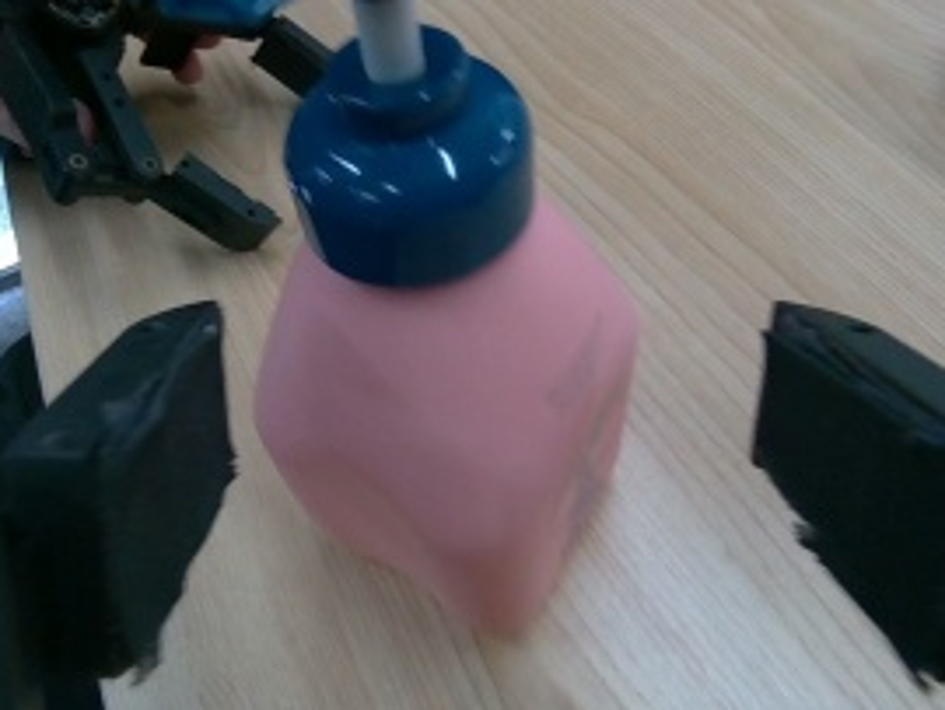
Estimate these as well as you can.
Is the blue pump cap located at (407, 152) narrow enough for gripper fingers that max out at 2 inches?
A) No
B) Yes
=> B) Yes
Compared to the bottle, which way vertically is the blue pump cap located at (407, 152) in the image, down or up?
A) up
B) down
=> A) up
